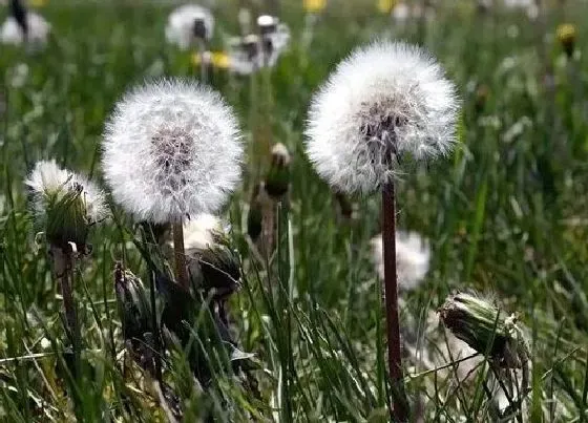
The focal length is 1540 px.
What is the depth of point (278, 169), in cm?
55.7
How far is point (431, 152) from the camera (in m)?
0.416
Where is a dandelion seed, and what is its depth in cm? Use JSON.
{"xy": [380, 115], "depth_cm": 41.5}
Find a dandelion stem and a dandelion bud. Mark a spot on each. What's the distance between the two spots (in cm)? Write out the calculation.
Dandelion stem: at (393, 301), depth: about 40.6 cm
Dandelion bud: at (134, 316), depth: about 42.2 cm
Gap in the image plane: about 7.0 cm
Depth gap = 42.2 - 40.6 = 1.6 cm
Total distance = sqrt(gap in the image plane^2 + depth gap^2) = sqrt(7.0^2 + 1.6^2) = 7.2 cm
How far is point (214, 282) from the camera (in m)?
0.446
